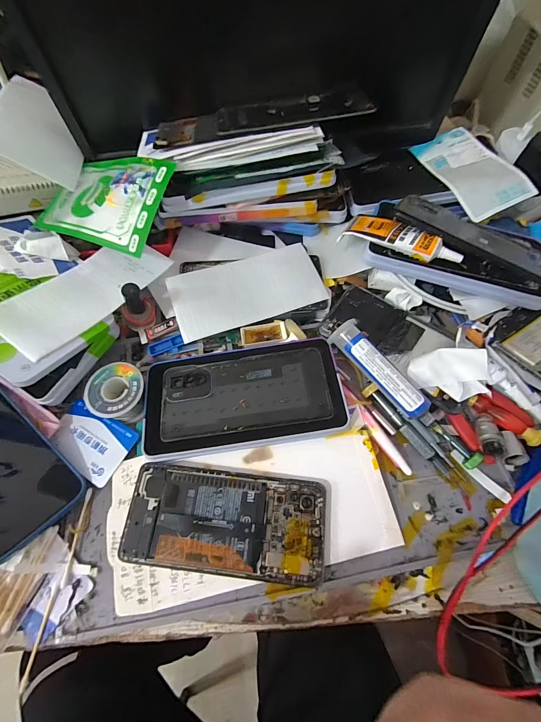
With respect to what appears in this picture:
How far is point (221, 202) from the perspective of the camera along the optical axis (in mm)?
326

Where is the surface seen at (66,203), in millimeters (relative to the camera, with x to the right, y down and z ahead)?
(-225, -174, 335)

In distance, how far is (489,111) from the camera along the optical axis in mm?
482

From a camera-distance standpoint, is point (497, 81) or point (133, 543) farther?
point (497, 81)

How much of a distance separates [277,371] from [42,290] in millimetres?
254

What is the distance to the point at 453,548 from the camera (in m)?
0.248

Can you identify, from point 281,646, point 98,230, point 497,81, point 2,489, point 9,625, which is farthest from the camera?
point 2,489

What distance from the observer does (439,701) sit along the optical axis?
0.127 metres

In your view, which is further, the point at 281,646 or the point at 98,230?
the point at 281,646

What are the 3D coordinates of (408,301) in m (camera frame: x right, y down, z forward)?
(0.150, -0.065, 0.331)

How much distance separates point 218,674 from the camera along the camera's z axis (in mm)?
782

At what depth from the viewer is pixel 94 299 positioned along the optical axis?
30.9cm

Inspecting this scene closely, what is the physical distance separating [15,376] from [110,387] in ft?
0.232

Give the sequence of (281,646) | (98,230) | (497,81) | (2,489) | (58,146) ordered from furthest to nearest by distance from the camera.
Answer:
1. (2,489)
2. (497,81)
3. (281,646)
4. (58,146)
5. (98,230)

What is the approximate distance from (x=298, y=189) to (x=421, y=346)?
21.0 centimetres

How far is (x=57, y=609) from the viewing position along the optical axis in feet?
0.770

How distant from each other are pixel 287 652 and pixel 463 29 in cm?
75.2

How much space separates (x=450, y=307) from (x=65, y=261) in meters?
0.427

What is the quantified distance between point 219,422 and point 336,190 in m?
0.287

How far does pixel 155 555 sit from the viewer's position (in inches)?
9.48

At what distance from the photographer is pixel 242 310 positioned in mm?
324

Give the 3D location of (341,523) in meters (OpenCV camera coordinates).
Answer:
(0.060, 0.137, 0.256)

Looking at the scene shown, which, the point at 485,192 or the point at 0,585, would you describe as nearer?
the point at 0,585
